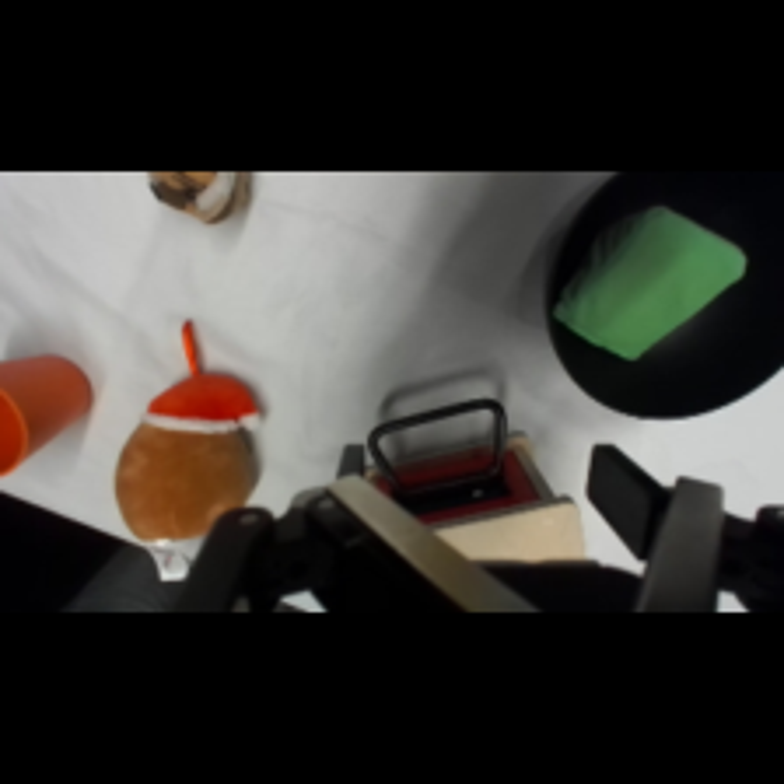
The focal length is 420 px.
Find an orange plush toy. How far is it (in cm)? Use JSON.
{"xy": [190, 460], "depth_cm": 31.0}
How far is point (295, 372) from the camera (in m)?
0.354
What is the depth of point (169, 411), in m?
0.315
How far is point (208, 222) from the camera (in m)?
0.268
